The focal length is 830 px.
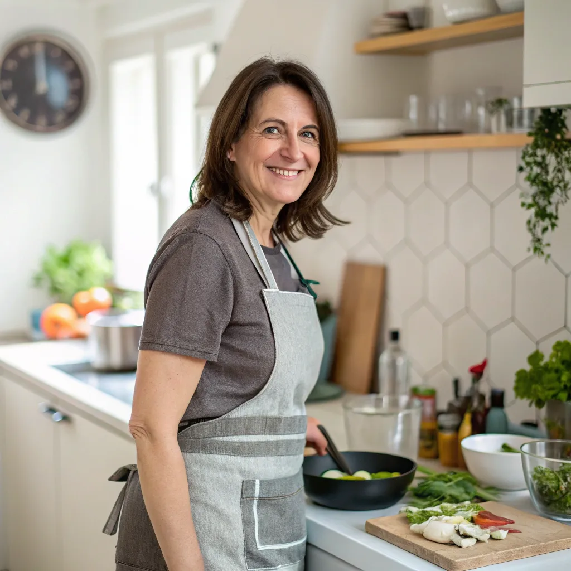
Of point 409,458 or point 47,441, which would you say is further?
point 47,441

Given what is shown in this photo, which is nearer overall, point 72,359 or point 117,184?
point 72,359

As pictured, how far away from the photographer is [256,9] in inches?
89.4

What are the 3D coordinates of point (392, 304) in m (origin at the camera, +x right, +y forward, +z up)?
(0.32, 2.46, -0.06)

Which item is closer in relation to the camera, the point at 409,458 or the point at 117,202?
the point at 409,458

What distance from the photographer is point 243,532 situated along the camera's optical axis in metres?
1.39

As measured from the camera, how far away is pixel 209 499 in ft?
4.48

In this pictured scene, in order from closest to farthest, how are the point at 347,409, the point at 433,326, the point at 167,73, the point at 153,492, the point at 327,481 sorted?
the point at 153,492
the point at 327,481
the point at 347,409
the point at 433,326
the point at 167,73

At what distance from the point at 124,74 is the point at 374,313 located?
2.08 metres

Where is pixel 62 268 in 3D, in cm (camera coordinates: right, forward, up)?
(-103, 382, 8)

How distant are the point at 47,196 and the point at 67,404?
5.88 ft

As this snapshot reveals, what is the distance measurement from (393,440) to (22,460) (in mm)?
1487

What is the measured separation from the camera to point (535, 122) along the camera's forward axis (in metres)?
1.65

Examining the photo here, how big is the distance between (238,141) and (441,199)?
987 mm

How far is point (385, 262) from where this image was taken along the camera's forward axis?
2.48 meters

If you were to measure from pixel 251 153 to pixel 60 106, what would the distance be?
111 inches

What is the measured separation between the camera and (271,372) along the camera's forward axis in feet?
4.49

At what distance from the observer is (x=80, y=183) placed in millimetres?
4098

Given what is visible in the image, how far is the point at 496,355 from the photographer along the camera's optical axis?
2105 millimetres

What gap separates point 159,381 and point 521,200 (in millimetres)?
1121

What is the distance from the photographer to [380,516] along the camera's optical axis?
1555mm

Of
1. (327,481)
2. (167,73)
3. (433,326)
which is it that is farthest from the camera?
(167,73)

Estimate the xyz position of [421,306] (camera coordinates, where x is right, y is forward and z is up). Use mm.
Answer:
(385, 2348, -59)
